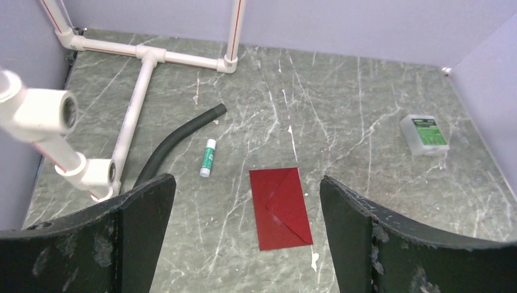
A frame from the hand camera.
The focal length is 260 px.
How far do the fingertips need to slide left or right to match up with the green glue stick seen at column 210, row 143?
Left by 9.7 centimetres
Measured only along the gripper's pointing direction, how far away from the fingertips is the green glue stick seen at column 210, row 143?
28.0 centimetres
